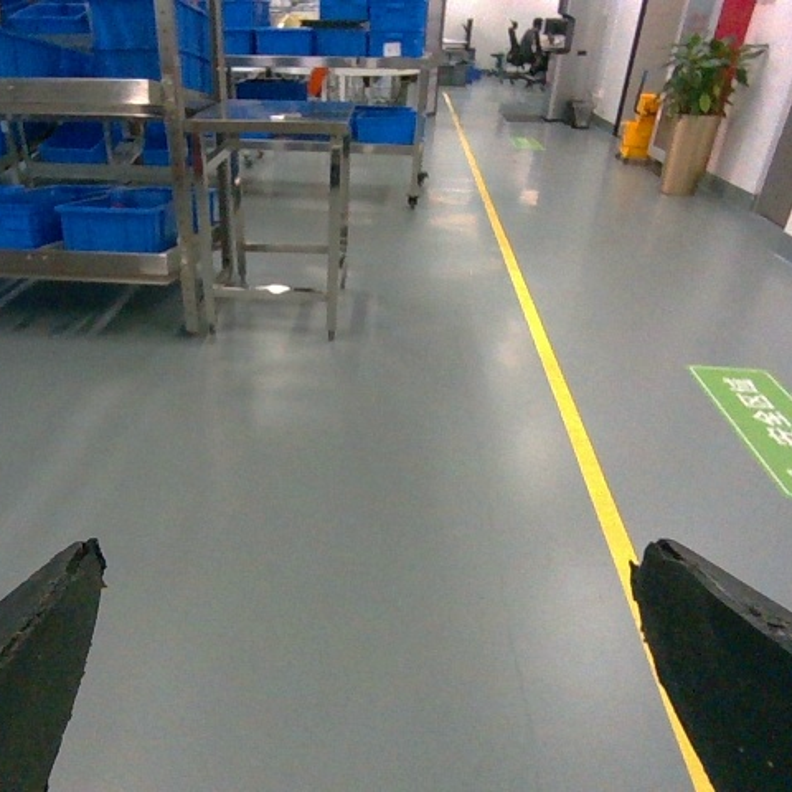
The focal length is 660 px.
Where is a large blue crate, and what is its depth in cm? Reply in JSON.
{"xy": [124, 221], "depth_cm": 224.2}
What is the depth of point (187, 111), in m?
2.317
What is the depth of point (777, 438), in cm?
196.9
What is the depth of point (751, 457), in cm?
188.1
